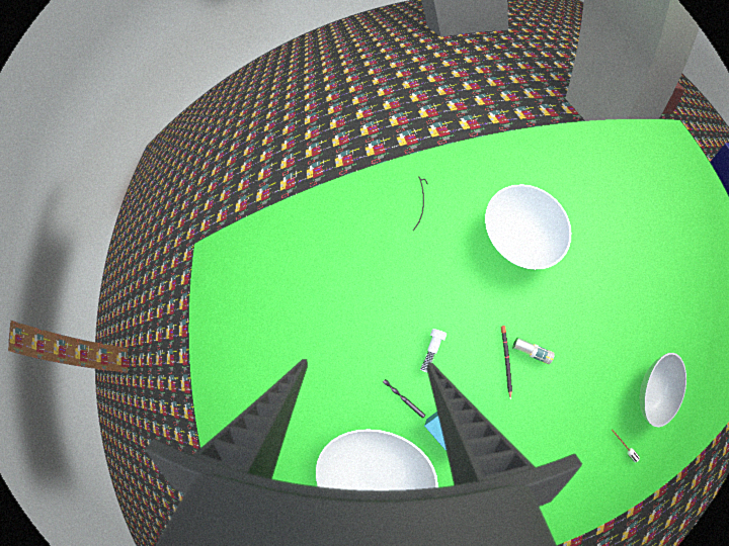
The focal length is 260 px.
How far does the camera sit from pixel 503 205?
1.305ft

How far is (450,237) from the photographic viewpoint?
43.7cm

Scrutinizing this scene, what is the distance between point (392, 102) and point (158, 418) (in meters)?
2.965

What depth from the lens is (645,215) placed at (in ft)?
1.001

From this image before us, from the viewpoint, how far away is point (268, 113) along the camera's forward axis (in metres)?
1.950

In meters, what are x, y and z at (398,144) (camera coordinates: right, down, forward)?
(0.196, -0.745, 1.360)

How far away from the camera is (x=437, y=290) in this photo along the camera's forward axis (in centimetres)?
41.7

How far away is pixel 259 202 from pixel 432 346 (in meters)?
1.544

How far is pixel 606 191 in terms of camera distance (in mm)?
352

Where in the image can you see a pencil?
[506,360]

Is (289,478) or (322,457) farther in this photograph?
(289,478)

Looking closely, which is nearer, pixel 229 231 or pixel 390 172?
pixel 390 172

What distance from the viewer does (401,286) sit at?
0.439 metres

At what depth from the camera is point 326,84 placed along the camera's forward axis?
182.6 centimetres

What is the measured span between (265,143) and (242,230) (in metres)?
1.572

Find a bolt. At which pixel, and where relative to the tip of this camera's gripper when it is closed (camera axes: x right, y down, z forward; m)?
(433, 347), offset (0.104, 0.065, 0.246)

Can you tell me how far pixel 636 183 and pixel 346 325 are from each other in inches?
28.40

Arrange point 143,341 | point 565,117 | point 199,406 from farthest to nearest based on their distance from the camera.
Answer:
point 143,341 > point 565,117 > point 199,406

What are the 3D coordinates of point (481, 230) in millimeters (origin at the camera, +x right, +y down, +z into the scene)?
(207, -76, 422)

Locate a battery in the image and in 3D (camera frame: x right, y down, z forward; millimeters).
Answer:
(533, 351), at (254, 118, 321)

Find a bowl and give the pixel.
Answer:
[374, 463]
